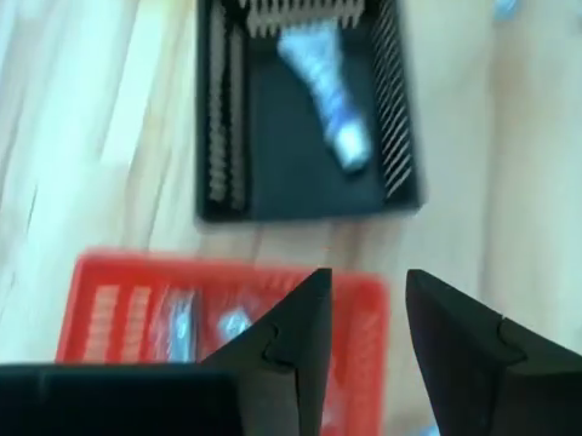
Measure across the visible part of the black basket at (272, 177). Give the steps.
True size ~ 10.9 cm
Opposite edges: (198, 110), (409, 110)
Size in pixels = 409 - 198 = 211 px
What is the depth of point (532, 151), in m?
0.242
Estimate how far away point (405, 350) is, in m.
0.224
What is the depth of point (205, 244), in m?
0.245
